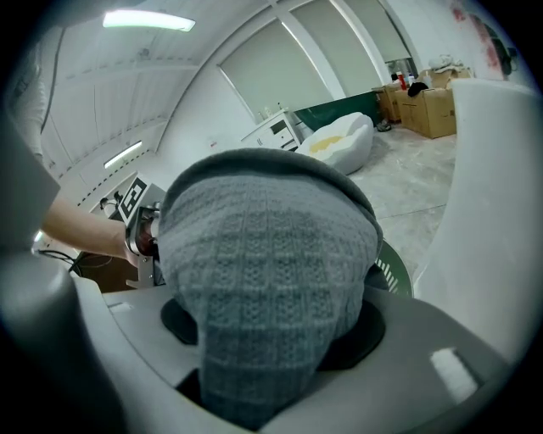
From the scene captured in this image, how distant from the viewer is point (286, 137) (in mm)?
1958

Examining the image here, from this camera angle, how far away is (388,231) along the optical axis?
469 millimetres

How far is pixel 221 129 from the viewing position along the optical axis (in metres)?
2.609

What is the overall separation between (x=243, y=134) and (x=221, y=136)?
2.001ft

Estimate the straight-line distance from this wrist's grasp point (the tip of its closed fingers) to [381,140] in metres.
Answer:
1.727

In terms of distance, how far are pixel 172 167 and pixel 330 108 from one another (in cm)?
519.2

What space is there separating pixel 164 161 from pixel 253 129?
4.265 meters

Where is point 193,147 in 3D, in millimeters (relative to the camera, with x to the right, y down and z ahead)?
(-2295, -1838, 3142)

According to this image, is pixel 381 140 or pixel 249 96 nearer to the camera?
pixel 381 140

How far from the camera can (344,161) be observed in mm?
849

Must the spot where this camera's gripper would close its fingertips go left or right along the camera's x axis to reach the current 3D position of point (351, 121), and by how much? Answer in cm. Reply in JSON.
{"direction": "right", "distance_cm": 76.9}

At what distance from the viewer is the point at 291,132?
6.167ft

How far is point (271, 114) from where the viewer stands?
2.103 metres

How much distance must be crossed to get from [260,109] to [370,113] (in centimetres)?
197.4

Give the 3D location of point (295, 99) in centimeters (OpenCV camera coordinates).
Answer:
(42.7, -207.4, 191.3)

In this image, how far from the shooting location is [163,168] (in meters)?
3.904

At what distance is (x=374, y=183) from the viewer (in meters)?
0.714

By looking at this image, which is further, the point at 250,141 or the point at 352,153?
the point at 250,141

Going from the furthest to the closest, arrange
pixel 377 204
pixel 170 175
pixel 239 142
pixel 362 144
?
pixel 170 175
pixel 239 142
pixel 362 144
pixel 377 204

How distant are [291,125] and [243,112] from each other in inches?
47.46

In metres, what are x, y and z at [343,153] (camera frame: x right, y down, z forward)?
(0.515, -0.427, 0.822)

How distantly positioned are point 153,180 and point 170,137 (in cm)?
171.5

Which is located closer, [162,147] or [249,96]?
[249,96]

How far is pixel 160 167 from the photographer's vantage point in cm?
382.6

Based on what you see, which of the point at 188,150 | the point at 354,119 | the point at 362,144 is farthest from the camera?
the point at 188,150

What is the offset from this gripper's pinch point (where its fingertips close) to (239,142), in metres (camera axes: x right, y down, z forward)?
(-0.758, -1.653, 2.629)
